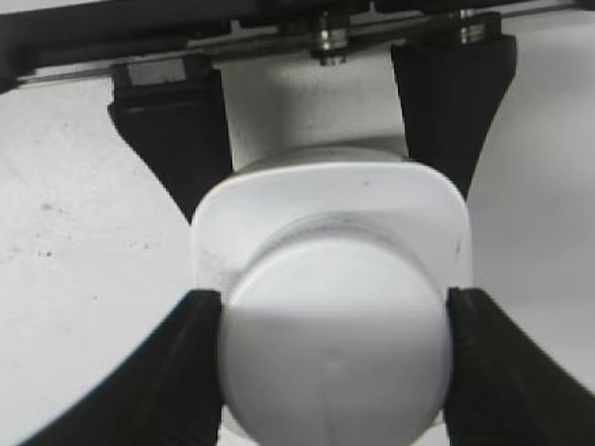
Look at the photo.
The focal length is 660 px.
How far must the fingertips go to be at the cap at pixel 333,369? 0.9 inches.
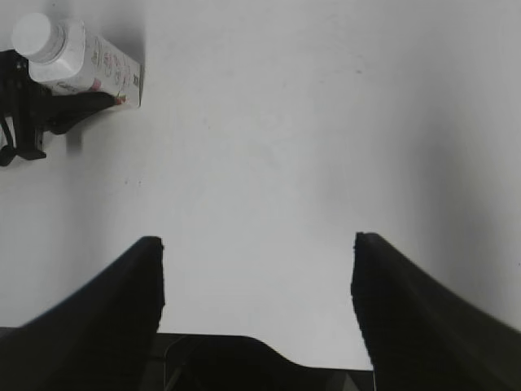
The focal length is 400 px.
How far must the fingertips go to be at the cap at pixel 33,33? 12.3 inches.
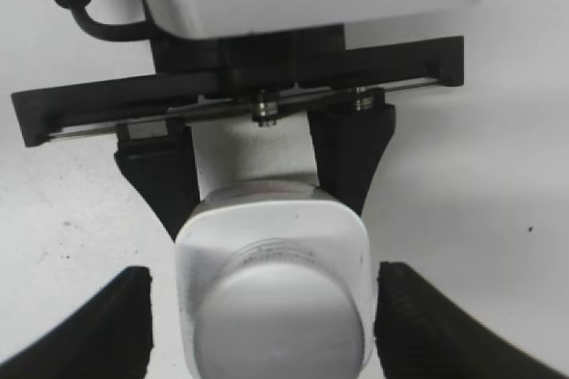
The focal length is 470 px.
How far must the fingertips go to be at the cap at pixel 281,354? 0.8 inches.
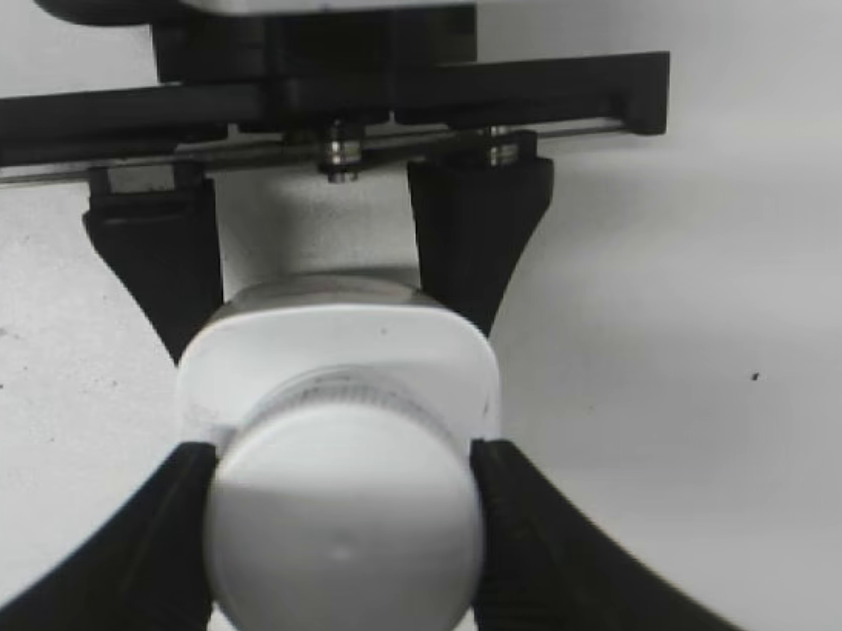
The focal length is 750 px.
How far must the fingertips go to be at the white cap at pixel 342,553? 1.0 inches.
